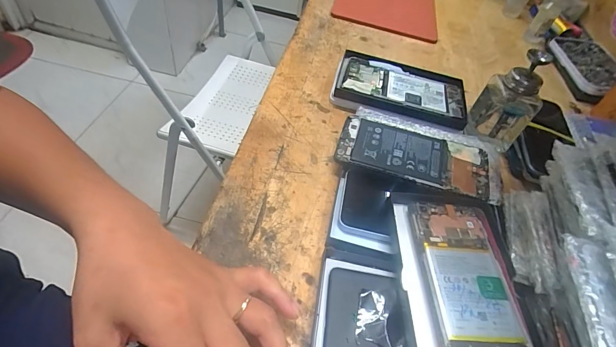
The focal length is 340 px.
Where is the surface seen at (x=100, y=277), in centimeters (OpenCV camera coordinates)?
(-12.9, 6.4, 21.3)

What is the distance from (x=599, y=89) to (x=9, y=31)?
1952 millimetres

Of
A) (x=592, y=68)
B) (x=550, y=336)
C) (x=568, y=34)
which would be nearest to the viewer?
(x=550, y=336)

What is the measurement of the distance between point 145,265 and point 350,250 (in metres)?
0.169

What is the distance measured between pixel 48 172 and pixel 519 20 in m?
0.827

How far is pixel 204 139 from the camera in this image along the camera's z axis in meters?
0.788

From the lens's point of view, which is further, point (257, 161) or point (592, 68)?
point (592, 68)

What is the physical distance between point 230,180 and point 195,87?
4.438ft

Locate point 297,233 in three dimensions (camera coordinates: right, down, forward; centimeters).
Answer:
(-1.0, 5.7, 32.5)

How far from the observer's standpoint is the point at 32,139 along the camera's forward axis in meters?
0.292

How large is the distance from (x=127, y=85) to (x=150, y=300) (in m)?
1.486

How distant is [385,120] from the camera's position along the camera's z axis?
41.0cm

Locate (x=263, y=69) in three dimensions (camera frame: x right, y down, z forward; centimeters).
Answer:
(-12.5, -29.5, 97.2)

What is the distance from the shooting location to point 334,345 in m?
0.260

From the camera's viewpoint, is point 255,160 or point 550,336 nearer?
point 550,336

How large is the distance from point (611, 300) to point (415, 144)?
21.4 centimetres

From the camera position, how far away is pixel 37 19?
1472 mm

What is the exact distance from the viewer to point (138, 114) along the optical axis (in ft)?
4.875

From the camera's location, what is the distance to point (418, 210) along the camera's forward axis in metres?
0.326

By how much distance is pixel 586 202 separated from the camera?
245 mm

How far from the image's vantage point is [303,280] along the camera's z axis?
296 millimetres

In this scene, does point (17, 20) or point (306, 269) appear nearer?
point (306, 269)

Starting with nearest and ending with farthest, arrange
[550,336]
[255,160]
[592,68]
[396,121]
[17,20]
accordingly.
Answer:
[550,336] < [255,160] < [396,121] < [592,68] < [17,20]
